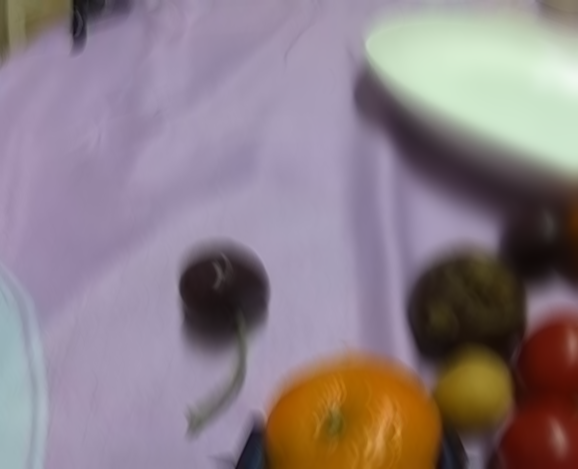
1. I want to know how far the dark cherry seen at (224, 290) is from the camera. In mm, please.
138 mm
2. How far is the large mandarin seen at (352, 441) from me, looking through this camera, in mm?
91 mm
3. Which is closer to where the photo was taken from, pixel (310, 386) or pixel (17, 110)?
Pixel (310, 386)
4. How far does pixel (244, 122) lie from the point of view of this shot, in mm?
246 mm
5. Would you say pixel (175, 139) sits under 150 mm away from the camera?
No
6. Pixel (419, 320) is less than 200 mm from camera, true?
Yes
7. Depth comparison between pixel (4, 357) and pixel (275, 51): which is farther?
Pixel (275, 51)
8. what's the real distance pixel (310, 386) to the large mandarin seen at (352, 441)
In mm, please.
18 mm
